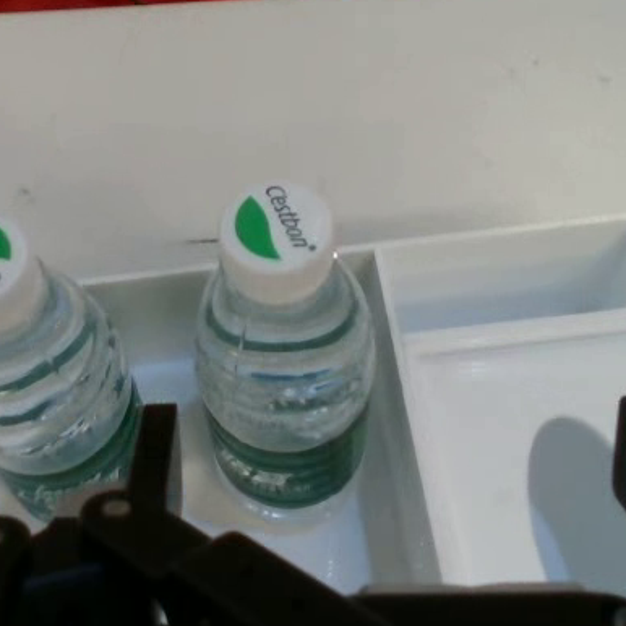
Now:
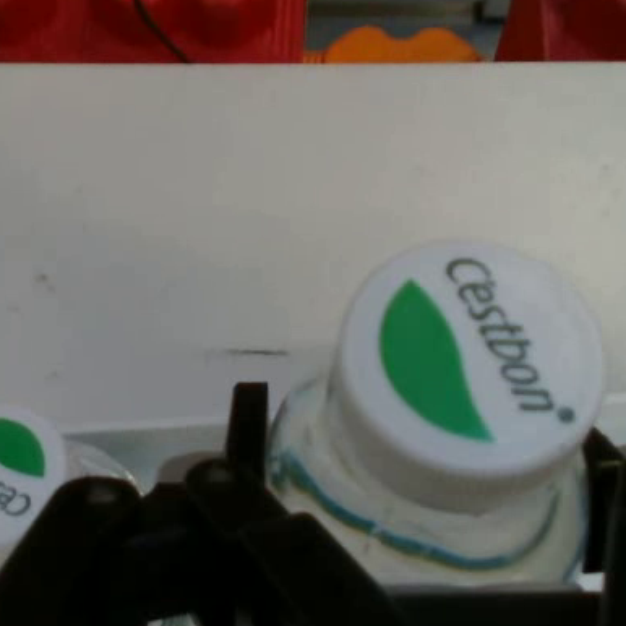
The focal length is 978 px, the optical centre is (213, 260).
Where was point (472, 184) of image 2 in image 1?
[395, 92]
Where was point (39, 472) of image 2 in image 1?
[7, 257]
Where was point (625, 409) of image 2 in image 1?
[503, 244]
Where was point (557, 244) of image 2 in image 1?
[468, 136]
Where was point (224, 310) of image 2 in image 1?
[182, 210]
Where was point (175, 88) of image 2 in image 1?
[134, 28]
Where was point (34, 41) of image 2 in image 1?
[11, 5]
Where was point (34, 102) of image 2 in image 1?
[10, 48]
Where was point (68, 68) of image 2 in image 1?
[38, 17]
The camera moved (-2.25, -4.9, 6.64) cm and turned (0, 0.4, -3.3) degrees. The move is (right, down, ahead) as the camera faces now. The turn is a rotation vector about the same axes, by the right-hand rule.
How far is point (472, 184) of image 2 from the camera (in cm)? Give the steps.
Same point in image 1: (395, 92)
Lens distortion: small
Without the rotation = (395, 92) rotated by (0, -0.4, 3.3) degrees = (397, 103)
Shift in y = 103 − 184 = -81 px
Pixels from centre = 103 − 260 = -157 px
Depth = (focal length × move down − pixels from centre × move ahead) / shift = (978 × (-4.9) − (-157) × 6.64) / (-81) = (-4792.2 − (-1042.48)) / (-81) = -3749.72 / (-81) = 46.3 cm
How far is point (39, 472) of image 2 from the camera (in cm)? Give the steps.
Same point in image 1: (7, 257)
Lens distortion: small
Without the rotation = (7, 257) rotated by (0, -0.4, 3.3) degrees = (0, 245)
Shift in y = 245 − 472 = -227 px
Pixels from centre = 245 − 260 = -15 px
Depth = (focal length × move down − pixels from centre × move ahead) / shift = (978 × (-4.9) − (-15) × 6.64) / (-227) = (-4792.2 − (-99.6)) / (-227) = -4692.6 / (-227) = 20.7 cm
